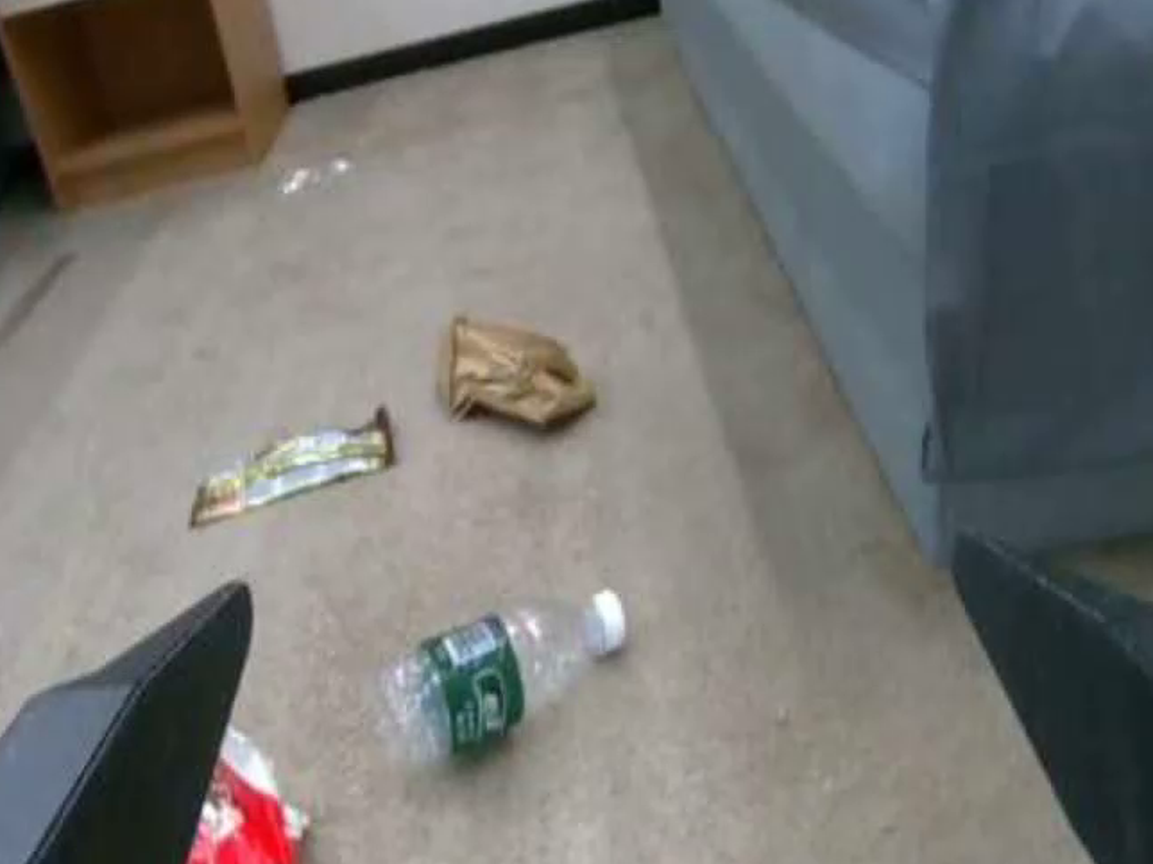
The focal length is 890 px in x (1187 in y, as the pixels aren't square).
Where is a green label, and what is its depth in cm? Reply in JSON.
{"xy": [473, 657], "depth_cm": 56.5}
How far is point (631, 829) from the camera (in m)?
0.539
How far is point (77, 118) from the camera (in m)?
1.715
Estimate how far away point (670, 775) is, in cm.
56.1
